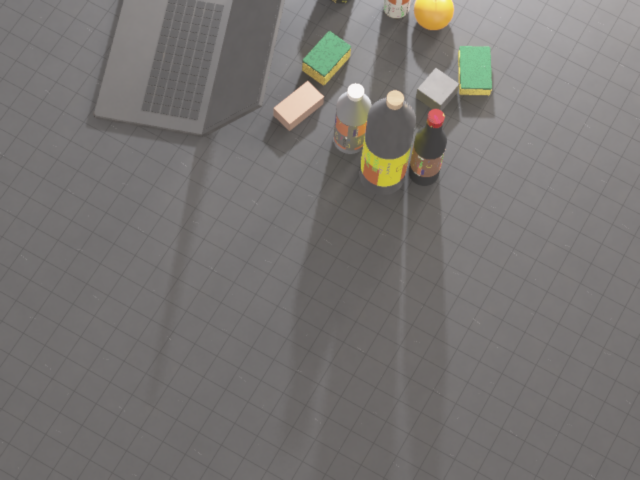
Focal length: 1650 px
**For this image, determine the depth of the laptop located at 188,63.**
3.25 metres from the camera.

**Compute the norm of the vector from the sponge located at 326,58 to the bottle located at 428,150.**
The distance is about 0.33 metres.

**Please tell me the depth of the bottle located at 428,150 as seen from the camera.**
I'd estimate 3.05 metres.

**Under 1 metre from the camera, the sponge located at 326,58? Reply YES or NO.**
NO

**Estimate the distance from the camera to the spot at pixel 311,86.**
Around 3.22 metres.

